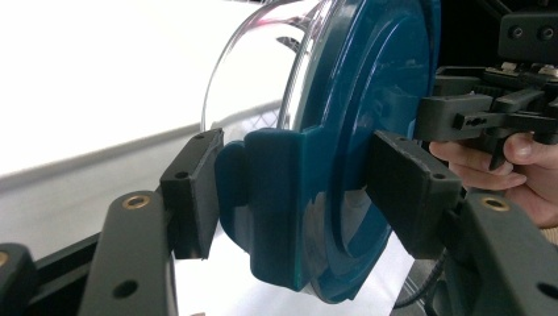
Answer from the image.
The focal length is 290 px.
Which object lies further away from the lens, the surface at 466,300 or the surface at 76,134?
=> surface at 76,134
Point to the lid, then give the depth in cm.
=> 375,91, 10.4cm
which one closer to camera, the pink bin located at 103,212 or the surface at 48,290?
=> no pink bin in this image
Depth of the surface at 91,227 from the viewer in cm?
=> 29.6
